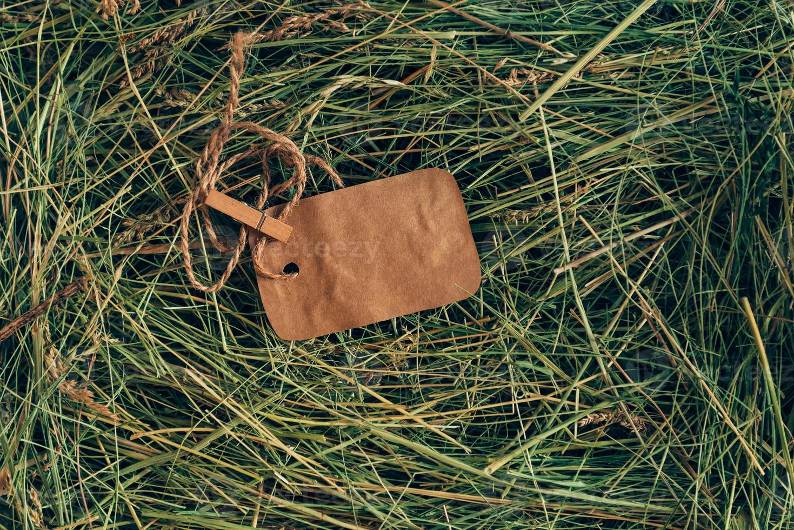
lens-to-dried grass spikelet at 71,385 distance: 275 mm.
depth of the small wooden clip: 263 mm.
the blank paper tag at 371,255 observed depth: 271 mm.
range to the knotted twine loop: 268 mm.
